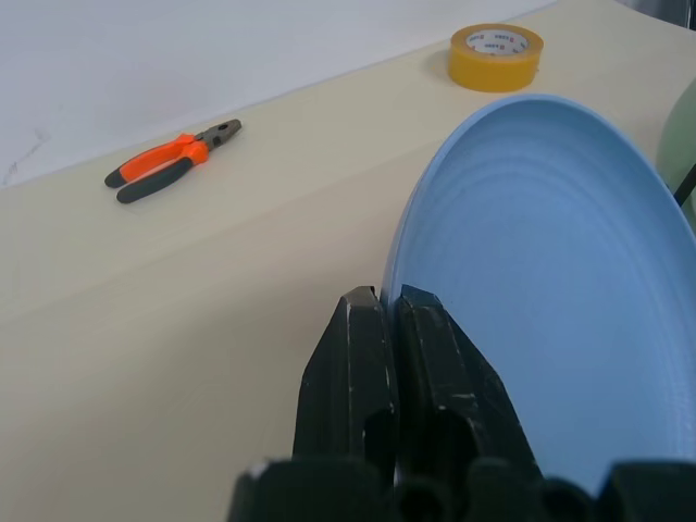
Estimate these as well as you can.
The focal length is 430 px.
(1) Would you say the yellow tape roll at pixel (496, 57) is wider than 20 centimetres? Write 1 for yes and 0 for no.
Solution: 0
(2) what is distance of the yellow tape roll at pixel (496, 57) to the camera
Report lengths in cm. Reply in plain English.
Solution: The yellow tape roll at pixel (496, 57) lies at roughly 46.2 centimetres from the camera.
